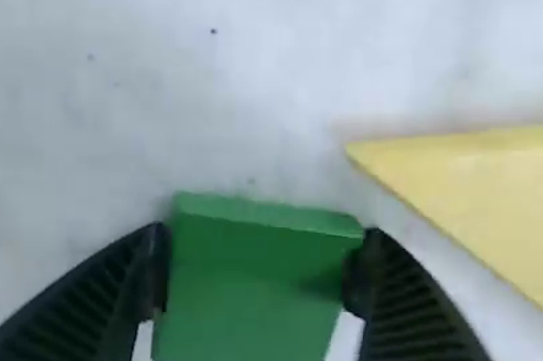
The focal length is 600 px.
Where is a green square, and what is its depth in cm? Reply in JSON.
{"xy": [257, 286], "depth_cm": 11.4}
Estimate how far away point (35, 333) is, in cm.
9.3
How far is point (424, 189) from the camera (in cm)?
10.8
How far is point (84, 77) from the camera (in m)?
0.103
